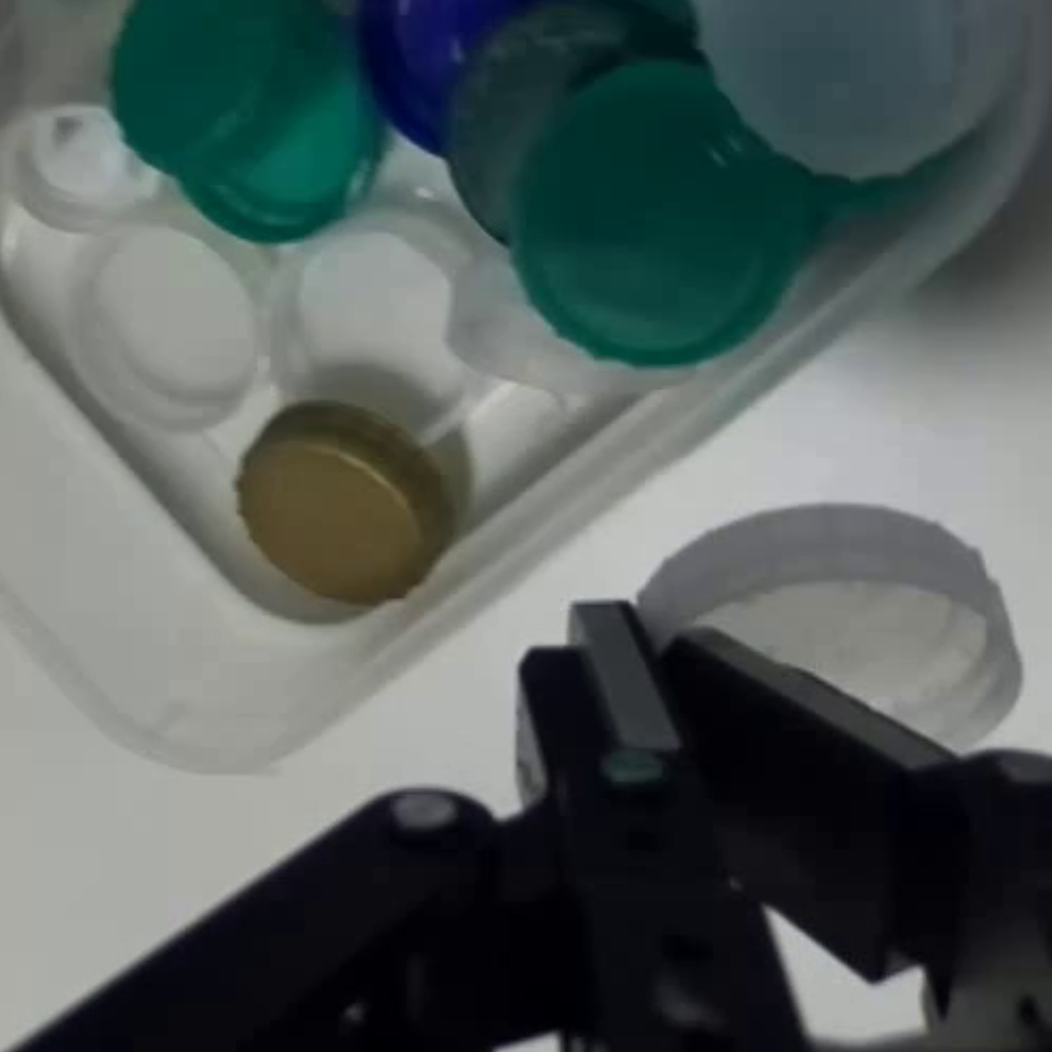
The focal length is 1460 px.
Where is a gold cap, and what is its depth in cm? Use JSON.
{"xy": [346, 503], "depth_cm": 25.2}
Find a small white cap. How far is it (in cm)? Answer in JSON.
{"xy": [846, 588], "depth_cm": 16.6}
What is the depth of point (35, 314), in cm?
28.2
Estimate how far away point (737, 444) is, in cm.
24.3
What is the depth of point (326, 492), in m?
0.25
